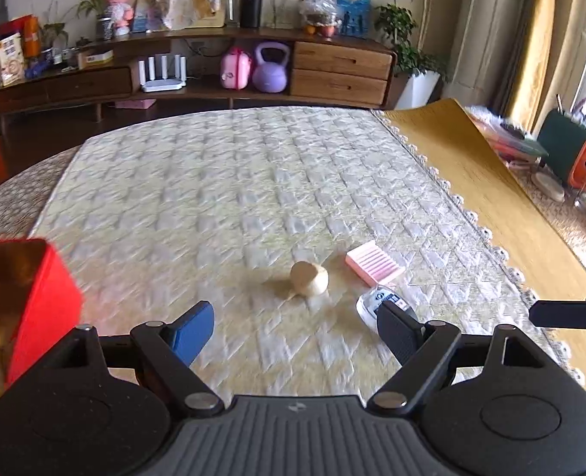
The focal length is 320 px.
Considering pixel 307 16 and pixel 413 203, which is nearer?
pixel 413 203

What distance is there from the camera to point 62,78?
1.276 meters

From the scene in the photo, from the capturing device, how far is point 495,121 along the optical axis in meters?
0.533

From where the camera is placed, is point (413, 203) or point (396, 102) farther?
point (396, 102)

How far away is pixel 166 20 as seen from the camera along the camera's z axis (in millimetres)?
1342

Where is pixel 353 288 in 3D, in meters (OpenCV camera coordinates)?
(0.051, 0.043, 0.270)

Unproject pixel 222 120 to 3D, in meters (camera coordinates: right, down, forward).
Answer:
(-0.115, -0.190, 0.488)

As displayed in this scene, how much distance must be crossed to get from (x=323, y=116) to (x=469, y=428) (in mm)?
552

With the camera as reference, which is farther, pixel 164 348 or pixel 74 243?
pixel 74 243

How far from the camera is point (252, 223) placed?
31.8cm

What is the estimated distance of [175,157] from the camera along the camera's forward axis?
0.397 meters

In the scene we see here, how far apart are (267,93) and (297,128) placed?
1.182 metres

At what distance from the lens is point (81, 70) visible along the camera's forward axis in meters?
1.272

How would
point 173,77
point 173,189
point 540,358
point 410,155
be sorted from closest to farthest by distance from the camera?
1. point 540,358
2. point 173,189
3. point 410,155
4. point 173,77

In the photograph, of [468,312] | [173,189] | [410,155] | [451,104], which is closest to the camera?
[468,312]

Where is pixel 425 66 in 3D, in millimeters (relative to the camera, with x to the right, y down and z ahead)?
(706, -908, 1431)

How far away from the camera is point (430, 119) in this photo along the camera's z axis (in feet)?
1.846

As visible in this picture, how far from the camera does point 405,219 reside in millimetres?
347

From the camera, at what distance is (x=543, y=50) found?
1021 millimetres

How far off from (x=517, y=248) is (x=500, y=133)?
0.314 metres

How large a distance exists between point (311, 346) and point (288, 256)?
0.092 metres

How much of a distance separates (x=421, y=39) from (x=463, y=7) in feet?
1.109

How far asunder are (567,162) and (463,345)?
646 mm
